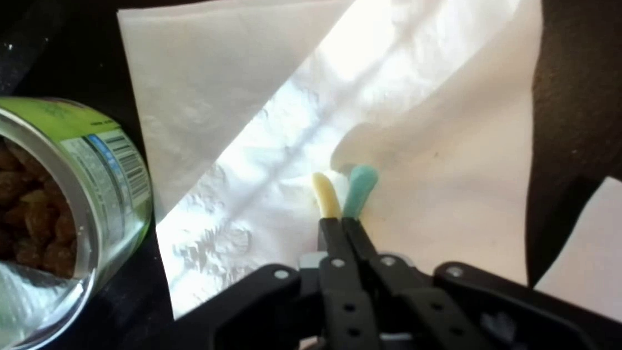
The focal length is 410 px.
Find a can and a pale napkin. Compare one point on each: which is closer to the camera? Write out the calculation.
Can: at (80, 143), depth ≈ 13.7 cm
Pale napkin: at (403, 98), depth ≈ 17.4 cm
Comparison: 13.7 < 17.4
Answer: can
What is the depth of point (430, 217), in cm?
18.7
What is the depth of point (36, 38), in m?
0.172
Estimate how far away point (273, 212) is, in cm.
18.8
